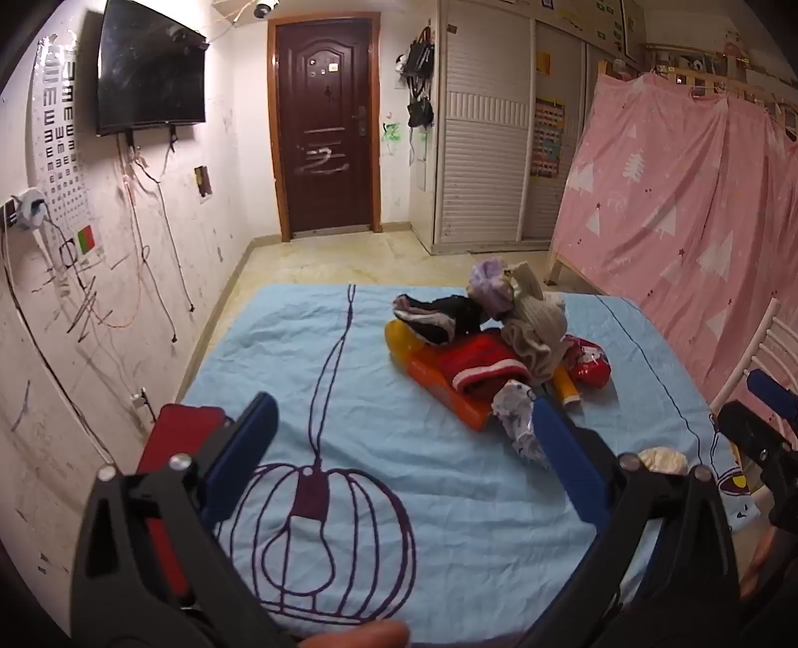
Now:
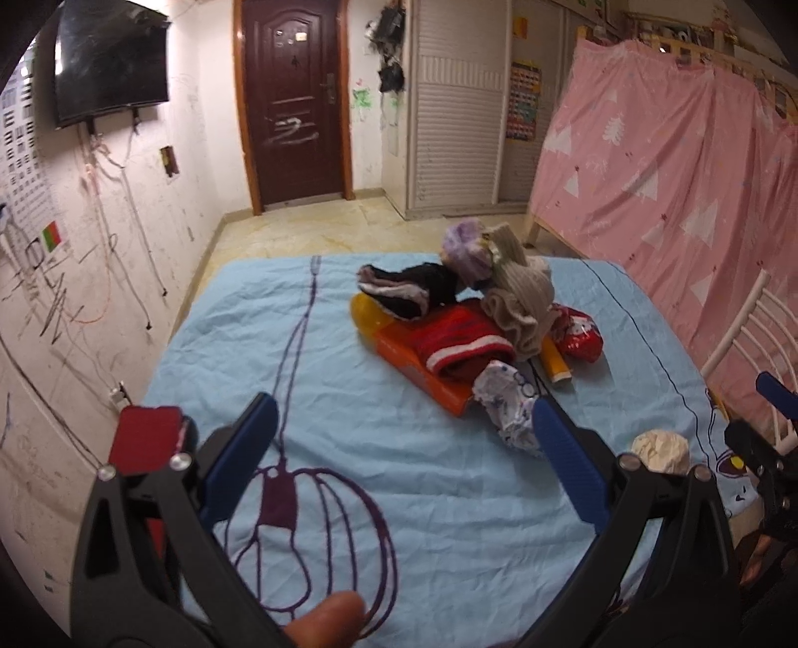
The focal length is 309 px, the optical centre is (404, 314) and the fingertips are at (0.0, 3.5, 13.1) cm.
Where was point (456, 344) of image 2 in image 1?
[478, 366]
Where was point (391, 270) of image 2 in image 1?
[423, 300]
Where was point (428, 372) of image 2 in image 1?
[453, 390]
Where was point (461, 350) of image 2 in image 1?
[482, 371]
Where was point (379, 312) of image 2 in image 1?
[412, 337]
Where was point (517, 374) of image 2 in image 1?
[530, 391]
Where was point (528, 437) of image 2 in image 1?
[538, 447]
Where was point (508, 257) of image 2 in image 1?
[527, 292]
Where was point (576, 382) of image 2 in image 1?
[584, 405]
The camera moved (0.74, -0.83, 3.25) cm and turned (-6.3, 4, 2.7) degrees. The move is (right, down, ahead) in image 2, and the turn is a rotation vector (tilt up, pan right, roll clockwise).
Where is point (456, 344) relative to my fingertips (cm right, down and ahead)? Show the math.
In image 1: (478, 366)
Lens distortion: too large to triangulate
Estimated depth ≈ 20.6 cm
Right of the camera = (x - centre x) · depth / focal length = (456 - 404) · 20.6 / 309 = 3.5 cm
Down from the camera = (y - centre y) · depth / focal length = (344 - 314) · 20.6 / 309 = 2.0 cm
From the fingertips = (right, down, depth) - fingertips = (3.5, 2.0, 20.6) - (0.0, 3.5, 13.1) = (3.5, -1.5, 7.5) cm
Is that point where the fingertips would close? no
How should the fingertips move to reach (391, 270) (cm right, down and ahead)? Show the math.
In image 1: (423, 300)
Lens distortion: small
With the camera's turn undone = (423, 300) rotated by (6.3, -4, -2.7) degrees = (400, 265)
Shift in x = 400 - 391 = 9 px, too small to triangulate
Estimated depth ≈ 35.0 cm
Right of the camera = (x - centre x) · depth / focal length = (391 - 404) · 35.0 / 309 = -1.5 cm
Down from the camera = (y - centre y) · depth / focal length = (270 - 314) · 35.0 / 309 = -5.0 cm
From the fingertips = (right, down, depth) - fingertips = (-1.5, -5.0, 35.0) - (0.0, 3.5, 13.1) = (-1.5, -8.5, 21.9) cm
Is that point where the fingertips would close? no
